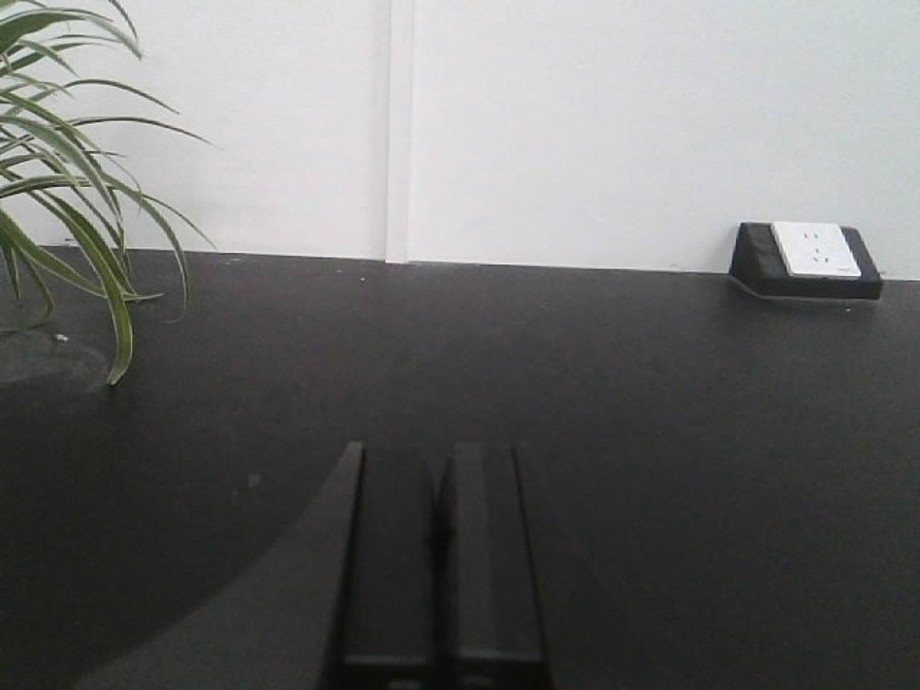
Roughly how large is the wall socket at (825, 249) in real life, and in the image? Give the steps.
Real span ≈ 8.9 cm
Endpoints: (780, 248), (852, 251)
Span in the image = √((852 − 780)² + (251 − 248)²) = 72 px
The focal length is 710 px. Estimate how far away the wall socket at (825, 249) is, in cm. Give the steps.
Depth = focal length × real span ÷ span in the image = 710 × 8.9 ÷ 72 = 87.8 cm
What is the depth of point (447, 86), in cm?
82.7
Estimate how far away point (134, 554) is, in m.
0.36
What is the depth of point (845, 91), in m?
0.85
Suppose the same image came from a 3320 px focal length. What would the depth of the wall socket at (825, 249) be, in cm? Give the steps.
Depth = focal length × real span ÷ span in the image = 3320 × 8.9 ÷ 72 = 410.4 cm
